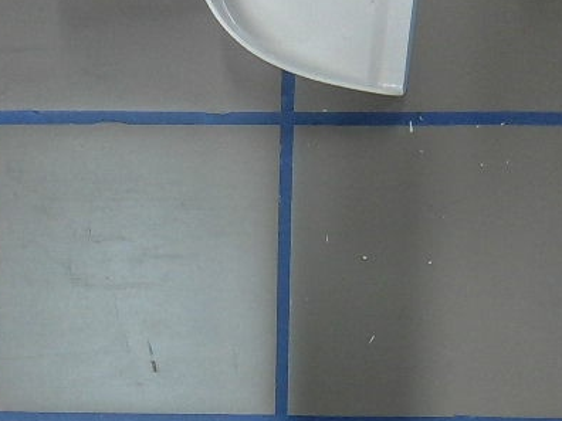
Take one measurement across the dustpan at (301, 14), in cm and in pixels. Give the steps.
Actual size ≈ 14.3 cm
Edges: (215, 14), (412, 14)
Size in pixels = 412 − 215 = 197 px
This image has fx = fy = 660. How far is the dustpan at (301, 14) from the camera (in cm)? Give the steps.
Distance = focal length × actual size / size in pixels = 660 × 14.3 / 197 = 47.9 cm
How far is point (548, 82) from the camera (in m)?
0.486
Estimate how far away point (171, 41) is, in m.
0.488
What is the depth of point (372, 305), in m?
0.517
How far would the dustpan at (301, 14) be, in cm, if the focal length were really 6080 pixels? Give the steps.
Distance = focal length × actual size / size in pixels = 6080 × 14.3 / 197 = 441.3 cm
